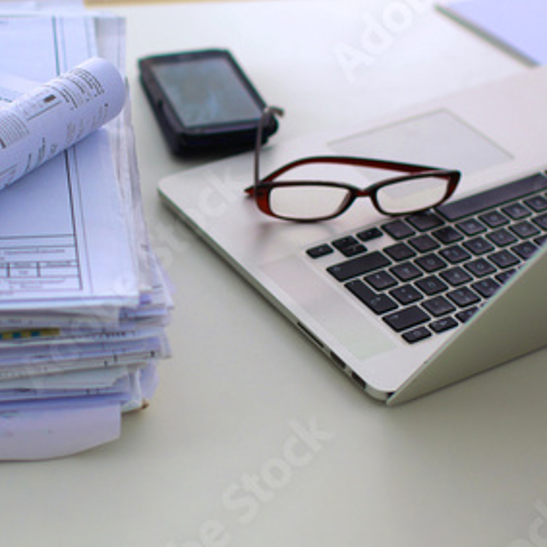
Could you estimate how far the laptop key at column 360, row 265 is from the camera?
around 809 mm
How far is the spot at column 466, row 422 from where the picture was taken?
around 756 mm
In this photo, does the eyeglasses at column 341, row 196 lie less than 1000 mm from the point the shot was taken from?
yes
